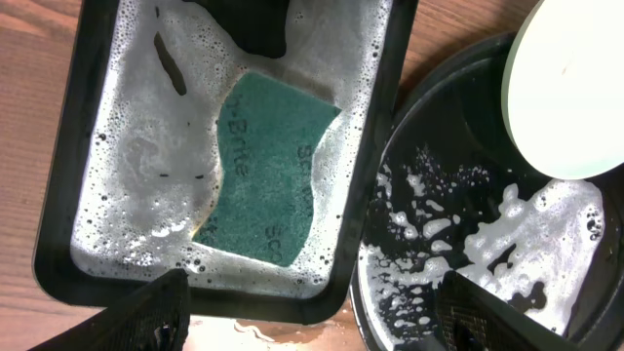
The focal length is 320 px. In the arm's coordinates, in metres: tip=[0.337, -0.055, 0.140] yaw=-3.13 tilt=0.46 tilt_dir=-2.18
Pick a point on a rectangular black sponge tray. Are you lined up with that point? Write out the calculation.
Rectangular black sponge tray: pixel (68, 185)
Going straight down, the gripper lands at: (262, 213)
Error right in the image ≈ -0.116 m
Error up in the image ≈ 0.018 m
Image right, in the arm's axes = (cos(yaw), sin(yaw)) = (cos(-3.13), sin(-3.13)) = (-1.000, -0.012)
Image up, in the arm's axes = (-sin(yaw), cos(yaw)) = (0.012, -1.000)
Move = error right × image right + error up × image up = -0.116 × (-1.000, -0.012) + 0.018 × (0.012, -1.000) = (0.116, -0.017) m
New position = tip + move = (0.337, -0.055) + (0.116, -0.017) = (0.453, -0.072) m
Distance to move = √(0.116² + (-0.017)²) = 0.117 m
Lined up (within 0.02 m)? 0.117 ≥ 0.02, so no
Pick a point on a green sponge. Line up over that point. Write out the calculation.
Green sponge: pixel (268, 175)
Going straight down, the gripper lands at: (262, 213)
Error right in the image ≈ 0.004 m
Error up in the image ≈ 0.024 m
Image right, in the arm's axes = (cos(yaw), sin(yaw)) = (cos(-3.13), sin(-3.13)) = (-1.000, -0.012)
Image up, in the arm's axes = (-sin(yaw), cos(yaw)) = (0.012, -1.000)
Move = error right × image right + error up × image up = 0.004 × (-1.000, -0.012) + 0.024 × (0.012, -1.000) = (-0.004, -0.024) m
New position = tip + move = (0.337, -0.055) + (-0.004, -0.024) = (0.333, -0.079) m
Distance to move = √((-0.004)² + (-0.024)²) = 0.024 m
Lined up already (within 0.02 m)? 0.024 ≥ 0.02, so no
